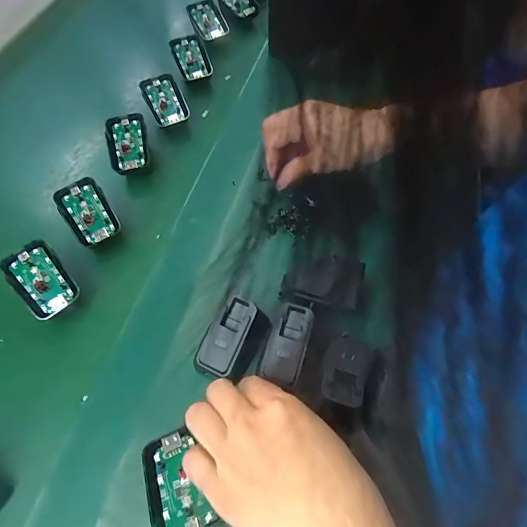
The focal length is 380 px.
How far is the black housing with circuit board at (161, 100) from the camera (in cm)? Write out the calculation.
Endpoints: (153, 77), (176, 124)
Actual span ≈ 6.4 cm
Span in the image = √((176 − 153)² + (124 − 77)²) = 52 px
Distance from the camera = focal length × actual span ÷ span in the image = 380 × 6.4 ÷ 52 = 46.8 cm
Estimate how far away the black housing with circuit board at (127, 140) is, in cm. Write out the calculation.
Endpoints: (127, 114), (127, 174)
Actual span ≈ 6.8 cm
Span in the image = 174 − 114 = 60 px
Distance from the camera = focal length × actual span ÷ span in the image = 380 × 6.8 ÷ 60 = 43.1 cm
